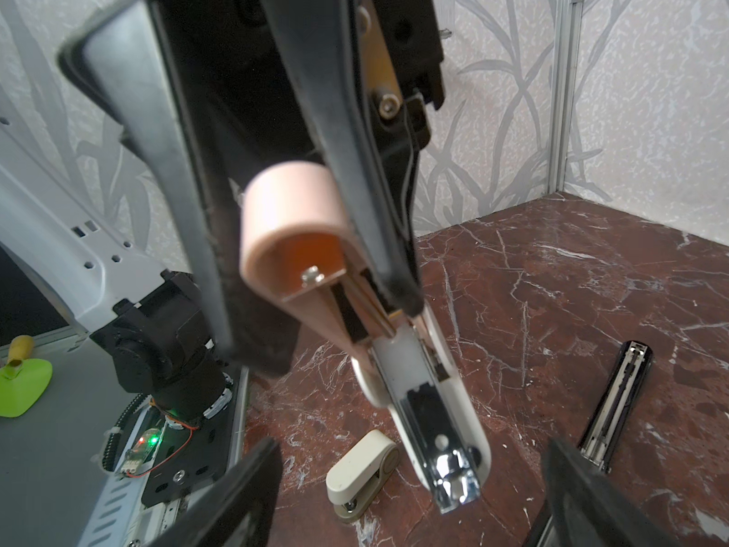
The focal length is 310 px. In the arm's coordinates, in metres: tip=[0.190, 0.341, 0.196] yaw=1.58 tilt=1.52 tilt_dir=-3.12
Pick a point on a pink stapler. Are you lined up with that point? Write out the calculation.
Pink stapler: at (286, 222)
Where the gripper would land, going straight down: (405, 451)
Offset right in the picture ≈ -0.007 m
Offset up in the picture ≈ -0.010 m (as if seen from straight overhead; perspective puts the point's pixel above the landing spot)
Picture right, in the arm's axes = (cos(yaw), sin(yaw)) = (cos(1.58), sin(1.58)) = (-0.009, 1.000)
Picture up, in the arm's axes = (-sin(yaw), cos(yaw)) = (-1.000, -0.009)
Move = offset right × picture right + offset up × picture up = -0.007 × (-0.009, 1.000) + (-0.010) × (-1.000, -0.009) = (0.010, -0.007) m
Goal = tip + move = (0.190, 0.341) + (0.010, -0.007) = (0.200, 0.334) m
Distance to move = √(0.010² + (-0.007)²) = 0.012 m
Lined up (within 0.02 m)? 0.012 < 0.02, so yes
